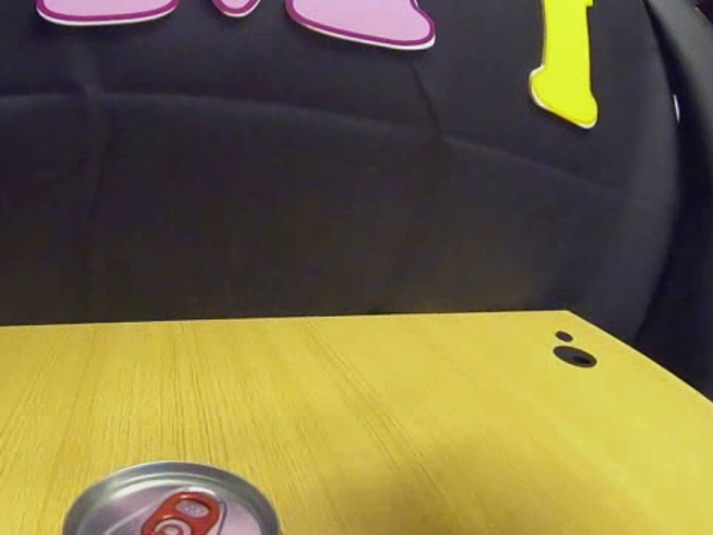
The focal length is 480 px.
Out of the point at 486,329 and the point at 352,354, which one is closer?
the point at 352,354

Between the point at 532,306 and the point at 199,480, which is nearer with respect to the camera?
the point at 199,480

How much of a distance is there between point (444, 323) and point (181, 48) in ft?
1.44

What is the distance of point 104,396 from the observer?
0.32 meters

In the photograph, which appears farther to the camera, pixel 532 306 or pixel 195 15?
pixel 532 306

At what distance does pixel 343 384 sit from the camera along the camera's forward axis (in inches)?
15.83

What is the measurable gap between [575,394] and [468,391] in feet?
0.45

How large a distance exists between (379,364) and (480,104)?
33.9cm

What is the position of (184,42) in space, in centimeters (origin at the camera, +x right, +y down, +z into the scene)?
(-12.2, -22.4, 34.8)

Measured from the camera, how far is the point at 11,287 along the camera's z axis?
0.37 meters

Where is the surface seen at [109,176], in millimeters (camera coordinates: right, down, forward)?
(-207, -99, 370)

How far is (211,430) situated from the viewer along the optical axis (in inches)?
12.00

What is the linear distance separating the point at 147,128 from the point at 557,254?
22.10 inches

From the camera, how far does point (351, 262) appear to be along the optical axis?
0.52 meters

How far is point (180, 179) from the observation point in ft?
1.32

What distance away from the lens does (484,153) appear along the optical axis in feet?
1.74

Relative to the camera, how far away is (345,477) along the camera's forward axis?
0.28 metres

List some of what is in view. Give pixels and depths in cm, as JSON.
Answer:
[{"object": "light yellow wood-grain tabletop", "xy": [415, 437], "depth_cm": 33.9}]
